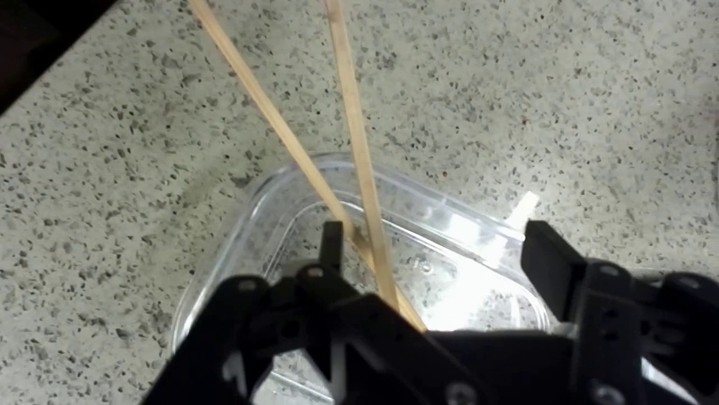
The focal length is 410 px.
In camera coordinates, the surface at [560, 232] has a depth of 0.244 m.
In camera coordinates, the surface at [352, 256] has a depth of 0.226 m.
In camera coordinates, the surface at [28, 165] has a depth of 0.212 m.
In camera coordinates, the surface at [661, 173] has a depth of 0.257 m.
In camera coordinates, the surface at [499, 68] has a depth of 0.252 m.
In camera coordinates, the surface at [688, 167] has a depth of 0.260 m.
